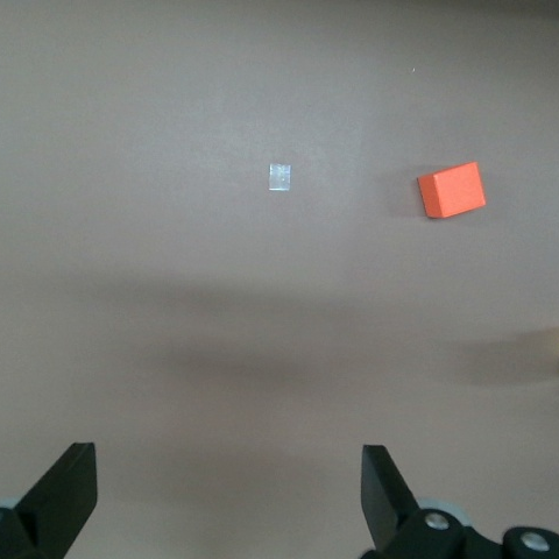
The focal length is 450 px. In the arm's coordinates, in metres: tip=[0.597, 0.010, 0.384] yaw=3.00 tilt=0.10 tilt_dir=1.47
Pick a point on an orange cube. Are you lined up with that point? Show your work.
Orange cube: at (450, 191)
Going straight down, the gripper lands at: (248, 276)
Error right in the image ≈ 0.224 m
Error up in the image ≈ 0.096 m
Image right, in the arm's axes = (cos(yaw), sin(yaw)) = (cos(3.00), sin(3.00)) = (-0.990, 0.141)
Image up, in the arm's axes = (-sin(yaw), cos(yaw)) = (-0.141, -0.990)
Move = error right · image right + error up · image up = 0.224 · (-0.990, 0.141) + 0.096 · (-0.141, -0.990) = (-0.235, -0.063) m
New position = tip + move = (0.597, 0.010) + (-0.235, -0.063) = (0.362, -0.053) m
Length of the move = √((-0.235)² + (-0.063)²) = 0.243 m
Lined up (within 0.02 m)? 0.243 ≥ 0.02, so no
